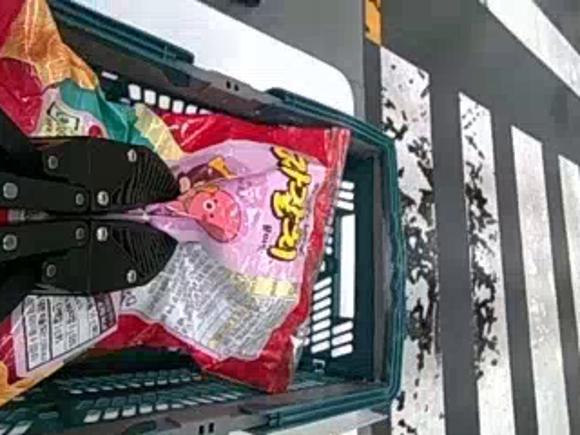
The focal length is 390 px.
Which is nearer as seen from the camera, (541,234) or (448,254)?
(448,254)

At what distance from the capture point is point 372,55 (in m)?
1.846

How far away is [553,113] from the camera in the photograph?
11.208ft

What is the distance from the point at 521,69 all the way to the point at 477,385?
244.9cm

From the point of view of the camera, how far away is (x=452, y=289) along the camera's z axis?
2.018 meters

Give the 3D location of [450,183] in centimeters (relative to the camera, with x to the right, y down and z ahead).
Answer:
(88.8, -18.6, 214.4)

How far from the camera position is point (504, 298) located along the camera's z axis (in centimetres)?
238.0

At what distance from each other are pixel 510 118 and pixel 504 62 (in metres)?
0.445

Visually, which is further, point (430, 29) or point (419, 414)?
point (430, 29)

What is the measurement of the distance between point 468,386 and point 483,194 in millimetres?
1111

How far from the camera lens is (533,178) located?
2924 millimetres

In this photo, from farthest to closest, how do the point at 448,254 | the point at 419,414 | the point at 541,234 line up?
the point at 541,234
the point at 448,254
the point at 419,414

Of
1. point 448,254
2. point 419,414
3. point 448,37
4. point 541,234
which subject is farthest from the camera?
point 541,234

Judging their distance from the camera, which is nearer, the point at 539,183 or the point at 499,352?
the point at 499,352

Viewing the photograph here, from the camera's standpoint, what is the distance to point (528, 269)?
8.698ft

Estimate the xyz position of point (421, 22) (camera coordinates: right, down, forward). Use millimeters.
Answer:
(739, -1099, 2170)

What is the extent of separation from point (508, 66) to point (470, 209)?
1418 millimetres

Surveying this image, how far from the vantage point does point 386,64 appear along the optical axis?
1913mm

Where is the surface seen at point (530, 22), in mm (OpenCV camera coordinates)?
(2099, -1708, 3329)

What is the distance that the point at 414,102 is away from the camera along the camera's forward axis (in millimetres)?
2013

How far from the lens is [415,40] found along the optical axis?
2.110 m

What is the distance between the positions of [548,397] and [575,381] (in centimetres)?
57.0

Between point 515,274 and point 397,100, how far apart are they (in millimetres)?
1470
